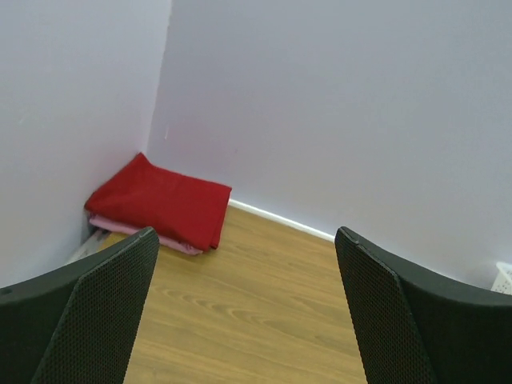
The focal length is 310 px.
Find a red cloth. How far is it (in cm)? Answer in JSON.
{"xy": [184, 207], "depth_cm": 65.6}
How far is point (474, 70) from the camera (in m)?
0.608
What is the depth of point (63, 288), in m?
0.079
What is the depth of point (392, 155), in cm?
71.3
